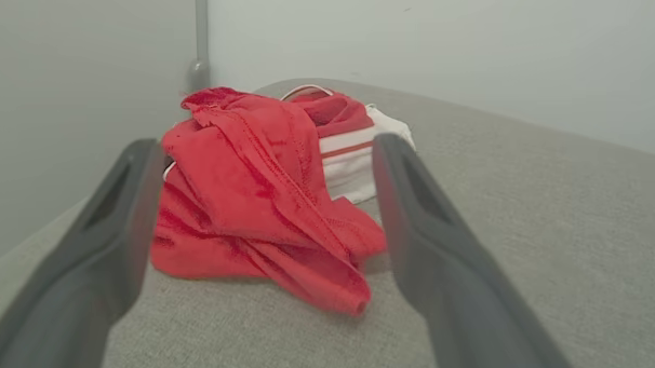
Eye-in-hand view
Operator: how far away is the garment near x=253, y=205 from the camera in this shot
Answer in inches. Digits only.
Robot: 12.0
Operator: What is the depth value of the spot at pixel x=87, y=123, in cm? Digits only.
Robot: 71.9
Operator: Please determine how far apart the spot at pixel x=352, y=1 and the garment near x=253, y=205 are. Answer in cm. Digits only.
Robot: 53.6
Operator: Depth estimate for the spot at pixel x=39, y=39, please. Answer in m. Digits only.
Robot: 0.603
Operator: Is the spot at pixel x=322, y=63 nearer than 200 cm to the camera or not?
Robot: Yes.
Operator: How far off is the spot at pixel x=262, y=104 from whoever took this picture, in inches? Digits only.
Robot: 14.9
